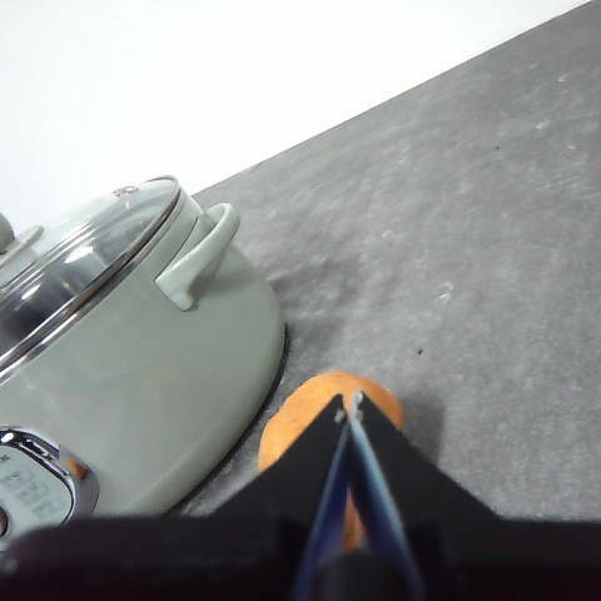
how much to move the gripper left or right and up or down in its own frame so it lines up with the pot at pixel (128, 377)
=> left: 116 mm; down: 73 mm
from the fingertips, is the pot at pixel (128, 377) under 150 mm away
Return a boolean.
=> false
